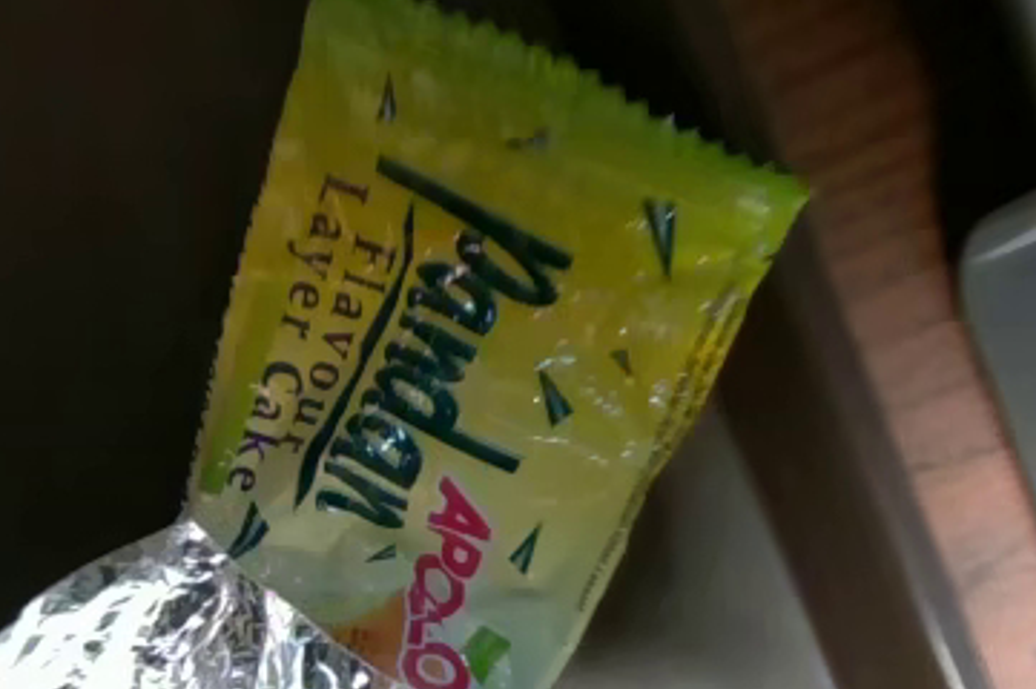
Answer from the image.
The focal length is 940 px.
The real width of the yellow-green wrapper at (512, 242) is roughly five centimetres.
Along the camera's viewing axis, the yellow-green wrapper at (512, 242) is nine centimetres out.
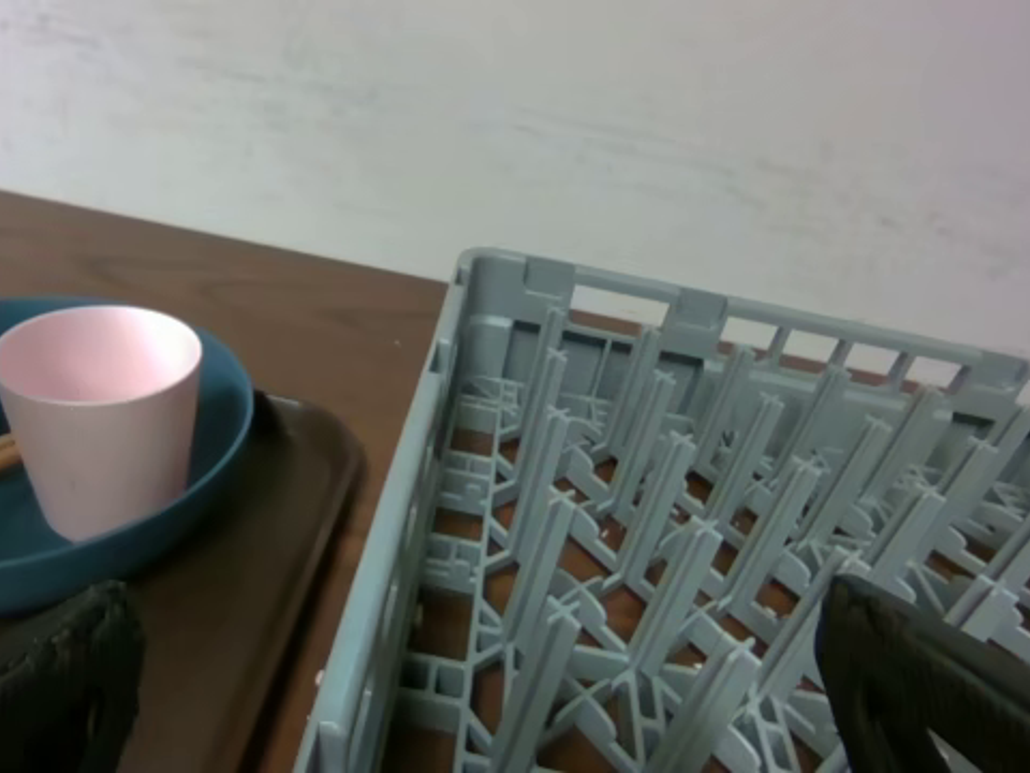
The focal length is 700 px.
The real width of the pink cup at (95, 363) is roughly seven centimetres.
Along the camera's viewing axis, the pink cup at (95, 363) is thirty centimetres out.
